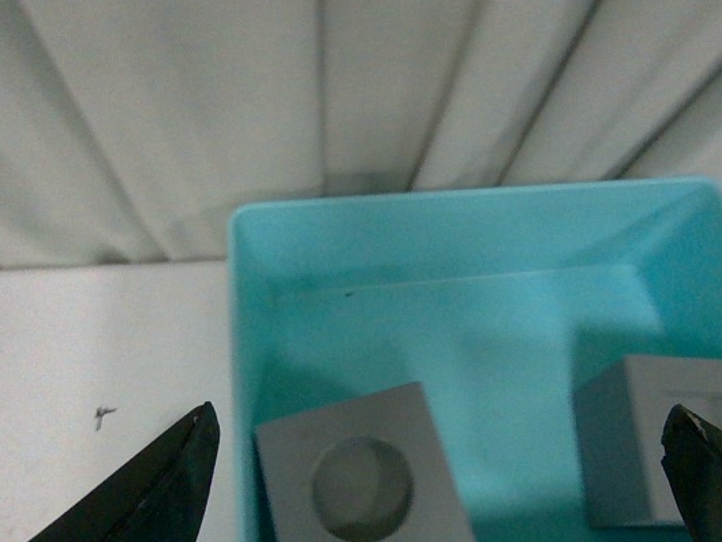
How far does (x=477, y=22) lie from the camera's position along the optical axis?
228 millimetres

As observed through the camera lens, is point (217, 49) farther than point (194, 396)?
No

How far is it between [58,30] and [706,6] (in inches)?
10.08

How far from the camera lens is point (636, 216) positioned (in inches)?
14.71

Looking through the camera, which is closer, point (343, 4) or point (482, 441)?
point (343, 4)

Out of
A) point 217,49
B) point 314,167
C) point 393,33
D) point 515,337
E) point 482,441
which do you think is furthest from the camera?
point 515,337

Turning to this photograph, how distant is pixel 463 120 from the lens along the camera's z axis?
0.278 metres

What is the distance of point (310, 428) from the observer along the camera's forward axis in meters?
0.273

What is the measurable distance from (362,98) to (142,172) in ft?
0.392

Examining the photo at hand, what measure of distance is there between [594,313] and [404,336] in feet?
0.490

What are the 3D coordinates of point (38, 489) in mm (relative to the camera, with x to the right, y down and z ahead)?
(-194, 132, 327)

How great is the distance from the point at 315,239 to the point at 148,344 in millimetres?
140

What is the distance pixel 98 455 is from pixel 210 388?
7.7 centimetres

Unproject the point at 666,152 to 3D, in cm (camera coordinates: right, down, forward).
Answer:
(19.1, -7.4, 33.4)

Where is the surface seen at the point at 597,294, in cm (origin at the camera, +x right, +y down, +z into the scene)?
(18.4, 1.8, 41.7)

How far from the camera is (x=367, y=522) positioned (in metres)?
0.259

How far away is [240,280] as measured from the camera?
0.984 ft

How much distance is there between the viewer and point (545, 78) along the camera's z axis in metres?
0.274

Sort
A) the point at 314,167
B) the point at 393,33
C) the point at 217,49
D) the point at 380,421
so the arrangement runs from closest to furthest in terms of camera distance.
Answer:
the point at 217,49 → the point at 393,33 → the point at 380,421 → the point at 314,167

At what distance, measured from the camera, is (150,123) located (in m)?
0.254

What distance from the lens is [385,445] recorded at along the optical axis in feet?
0.893

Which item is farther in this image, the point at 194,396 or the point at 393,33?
the point at 194,396
